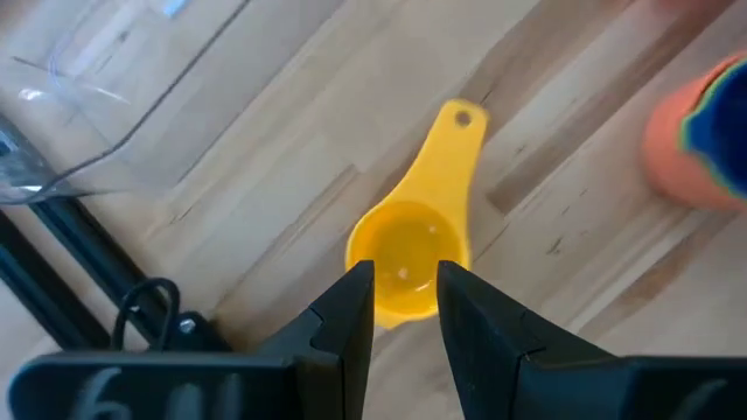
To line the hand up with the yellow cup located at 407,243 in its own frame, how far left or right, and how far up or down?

11 millimetres right, 50 millimetres down

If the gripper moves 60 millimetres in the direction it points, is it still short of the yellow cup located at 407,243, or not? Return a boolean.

True

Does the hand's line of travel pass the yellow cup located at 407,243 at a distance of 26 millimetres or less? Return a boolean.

False

